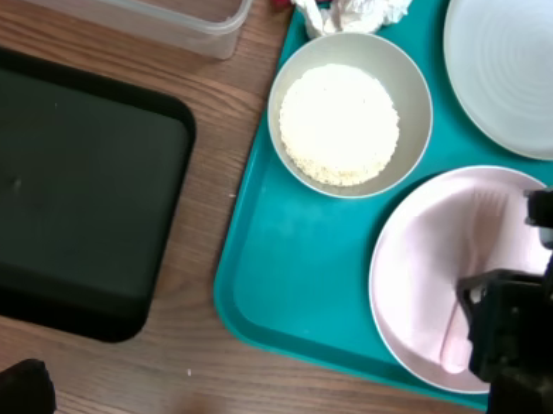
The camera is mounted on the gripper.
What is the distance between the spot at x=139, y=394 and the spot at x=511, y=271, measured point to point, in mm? around 300 mm
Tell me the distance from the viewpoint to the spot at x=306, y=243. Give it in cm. around 37.7 cm
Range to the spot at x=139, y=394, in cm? around 37.4 cm
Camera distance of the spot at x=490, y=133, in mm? around 377 mm
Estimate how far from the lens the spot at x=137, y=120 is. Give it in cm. around 36.6 cm
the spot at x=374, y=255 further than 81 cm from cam no
